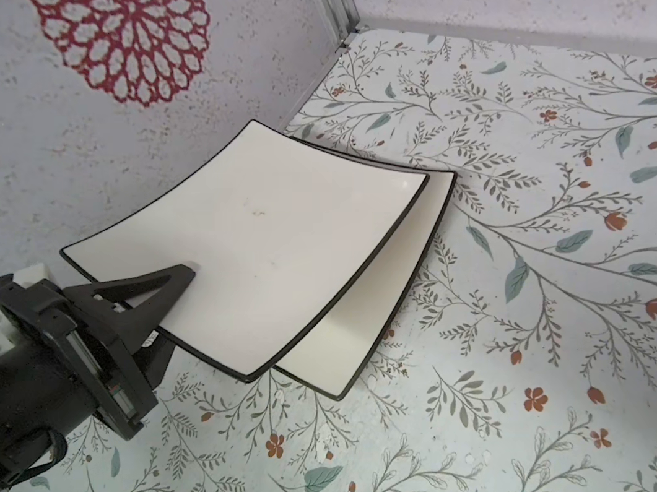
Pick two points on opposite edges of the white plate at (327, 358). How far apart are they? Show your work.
Actual size ≈ 18.3 cm
Edges: (306, 384), (443, 212)
Size in pixels = √((443 - 306)² + (384 - 212)²) = 220 px
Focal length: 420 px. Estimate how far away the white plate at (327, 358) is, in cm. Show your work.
Distance from the camera = focal length × actual size / size in pixels = 420 × 18.3 / 220 = 34.9 cm
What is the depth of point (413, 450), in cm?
30.6
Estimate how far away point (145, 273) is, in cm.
30.1
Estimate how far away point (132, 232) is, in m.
0.35
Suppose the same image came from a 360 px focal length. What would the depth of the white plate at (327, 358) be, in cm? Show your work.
Distance from the camera = focal length × actual size / size in pixels = 360 × 18.3 / 220 = 29.9 cm
